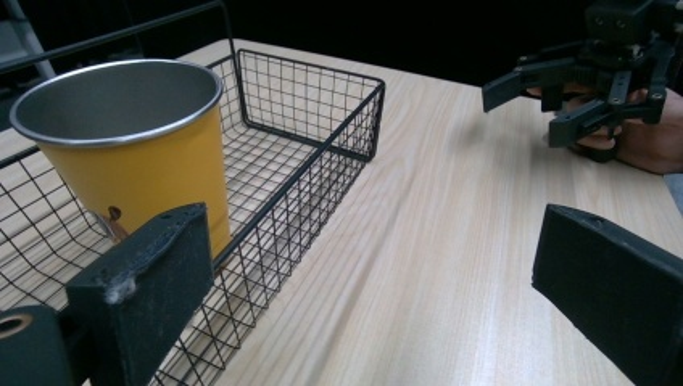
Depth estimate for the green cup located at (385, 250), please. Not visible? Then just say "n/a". n/a
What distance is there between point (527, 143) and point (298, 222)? roughly 26.2 cm
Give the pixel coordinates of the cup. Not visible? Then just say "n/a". (129, 145)
